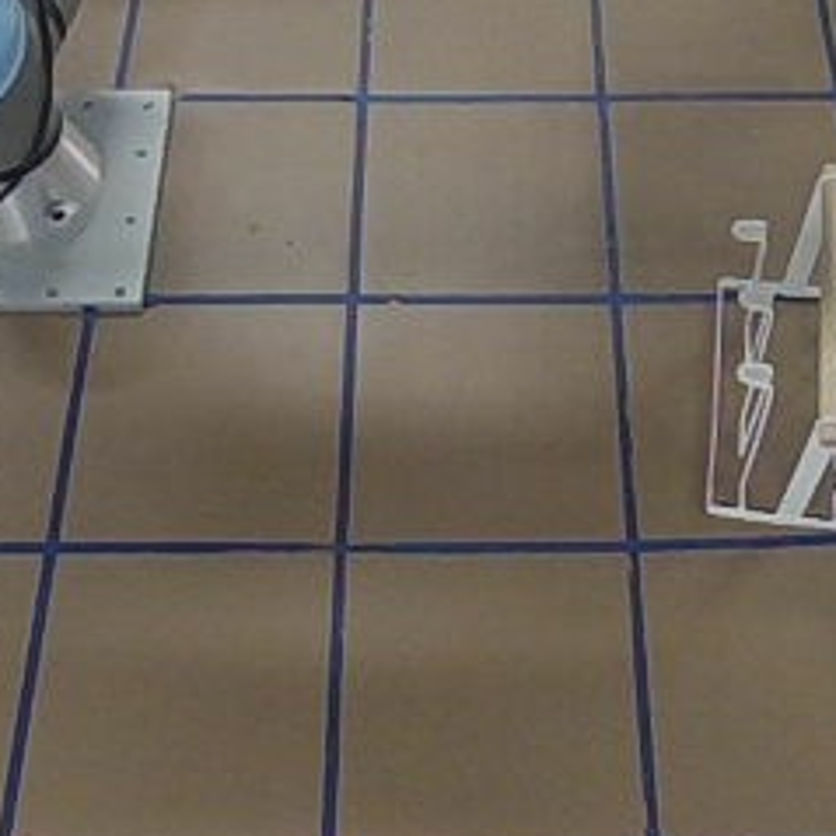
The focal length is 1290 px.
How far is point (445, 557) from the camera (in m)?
1.059
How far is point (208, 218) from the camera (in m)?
1.229
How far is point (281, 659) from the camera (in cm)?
101.8
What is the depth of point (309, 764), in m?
0.977
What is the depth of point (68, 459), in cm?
110.2
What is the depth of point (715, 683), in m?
1.003
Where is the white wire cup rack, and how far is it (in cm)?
(792, 369), 113.8 cm
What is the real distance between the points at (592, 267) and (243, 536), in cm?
39.9
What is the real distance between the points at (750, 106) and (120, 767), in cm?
84.1
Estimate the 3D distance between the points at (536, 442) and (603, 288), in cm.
17.0
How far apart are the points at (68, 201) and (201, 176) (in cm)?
13.5
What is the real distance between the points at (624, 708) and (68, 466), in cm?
50.5
